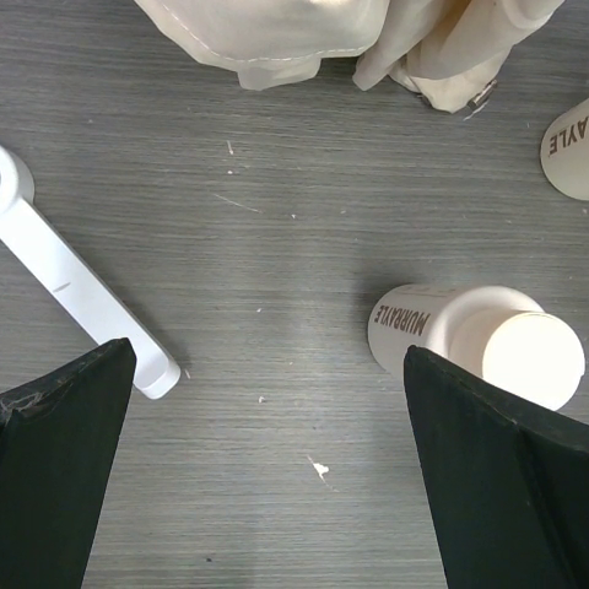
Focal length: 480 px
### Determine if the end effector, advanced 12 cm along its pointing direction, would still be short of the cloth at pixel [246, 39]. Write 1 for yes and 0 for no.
0

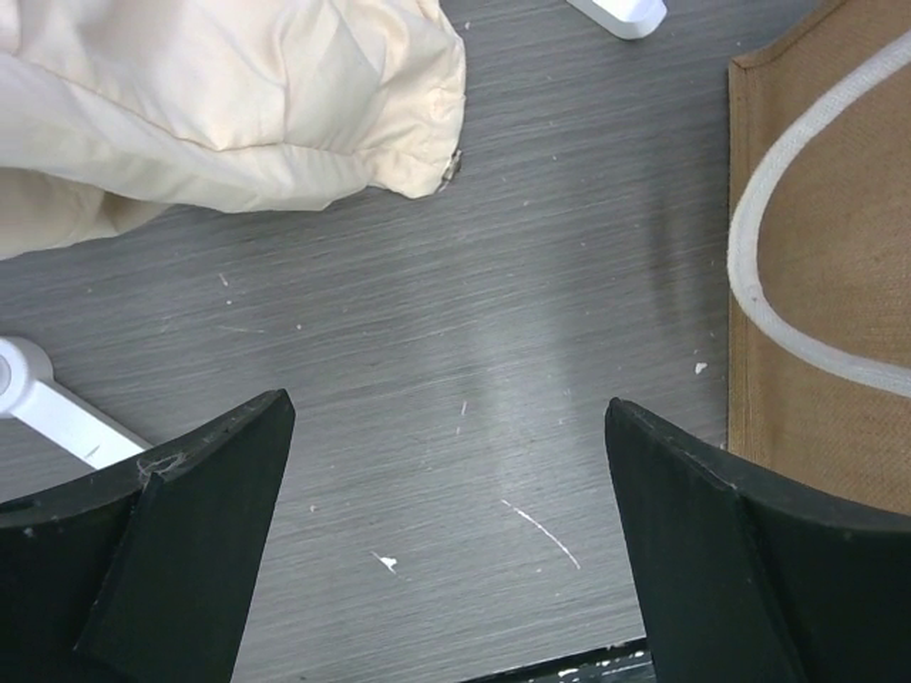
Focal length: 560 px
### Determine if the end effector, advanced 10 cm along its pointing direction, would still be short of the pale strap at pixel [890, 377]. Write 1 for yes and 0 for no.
0

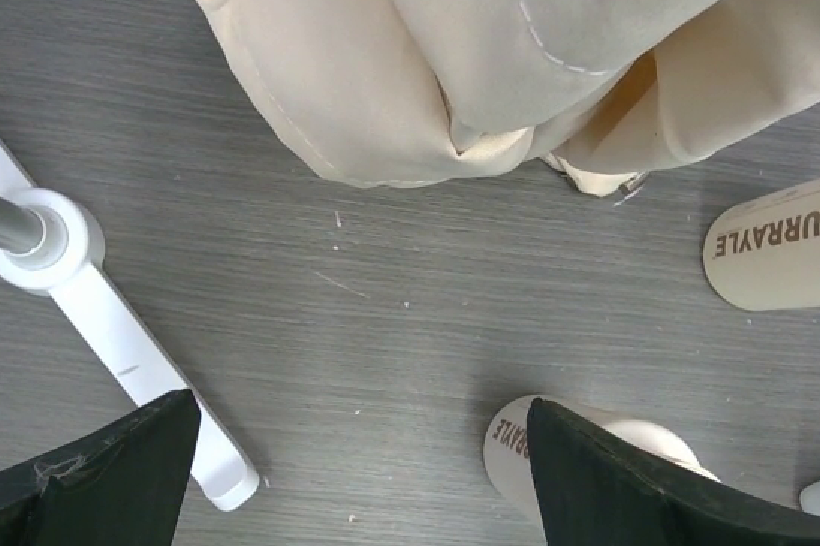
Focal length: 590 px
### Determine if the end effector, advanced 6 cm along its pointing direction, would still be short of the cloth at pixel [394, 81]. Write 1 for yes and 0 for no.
0

